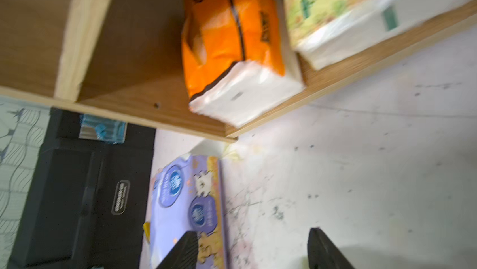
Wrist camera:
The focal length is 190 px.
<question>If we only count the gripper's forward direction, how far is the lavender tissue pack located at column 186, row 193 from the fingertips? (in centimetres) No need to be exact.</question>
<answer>10 centimetres</answer>
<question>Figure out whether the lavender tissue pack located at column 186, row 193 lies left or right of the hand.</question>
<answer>Left</answer>
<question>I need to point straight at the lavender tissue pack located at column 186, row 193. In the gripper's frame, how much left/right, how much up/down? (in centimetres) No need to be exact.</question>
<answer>7 centimetres left / 6 centimetres down</answer>
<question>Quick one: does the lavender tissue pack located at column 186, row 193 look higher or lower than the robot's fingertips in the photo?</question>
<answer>Higher</answer>
